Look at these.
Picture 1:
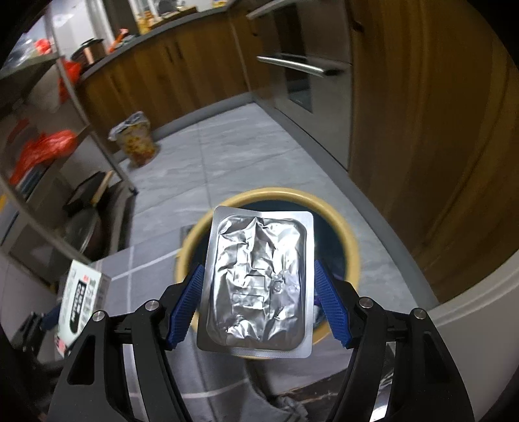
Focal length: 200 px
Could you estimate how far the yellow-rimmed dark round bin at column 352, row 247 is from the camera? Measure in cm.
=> Somewhere near 24.4cm.
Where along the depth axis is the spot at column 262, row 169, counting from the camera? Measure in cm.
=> Roughly 80.1cm.
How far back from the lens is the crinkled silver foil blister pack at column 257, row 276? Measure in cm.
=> Maybe 11.1cm.
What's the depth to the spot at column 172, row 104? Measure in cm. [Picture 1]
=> Looks like 113.1cm.
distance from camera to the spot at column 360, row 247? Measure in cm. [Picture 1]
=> Somewhere near 51.1cm.
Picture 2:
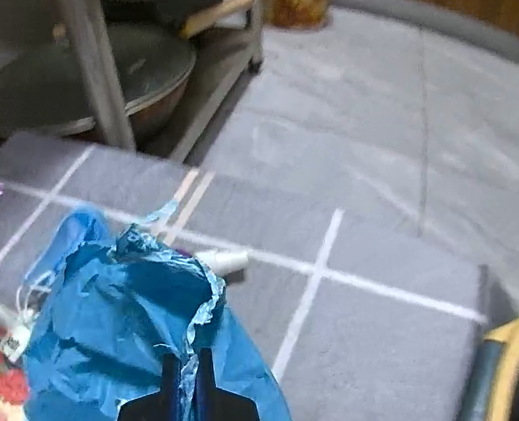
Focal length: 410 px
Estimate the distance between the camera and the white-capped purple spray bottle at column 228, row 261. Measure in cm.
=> 27.9cm.
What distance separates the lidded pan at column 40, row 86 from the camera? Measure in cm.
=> Looks like 48.5cm.
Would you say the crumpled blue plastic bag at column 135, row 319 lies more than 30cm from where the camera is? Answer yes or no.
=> No
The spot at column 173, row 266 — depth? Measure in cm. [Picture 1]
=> Maybe 31.8cm.
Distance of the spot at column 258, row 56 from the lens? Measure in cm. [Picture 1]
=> Approximately 65.6cm.
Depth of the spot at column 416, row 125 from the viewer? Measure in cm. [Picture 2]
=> Roughly 82.8cm from the viewpoint.
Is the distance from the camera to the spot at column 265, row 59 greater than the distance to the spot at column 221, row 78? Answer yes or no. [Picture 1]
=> No
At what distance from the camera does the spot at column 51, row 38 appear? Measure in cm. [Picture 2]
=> I'd say 73.1cm.
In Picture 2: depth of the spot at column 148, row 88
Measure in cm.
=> Its depth is about 46.7cm.
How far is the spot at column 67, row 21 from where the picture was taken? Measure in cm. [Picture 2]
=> Maybe 30.7cm.
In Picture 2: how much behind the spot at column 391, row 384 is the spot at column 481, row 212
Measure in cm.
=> 43.2cm.
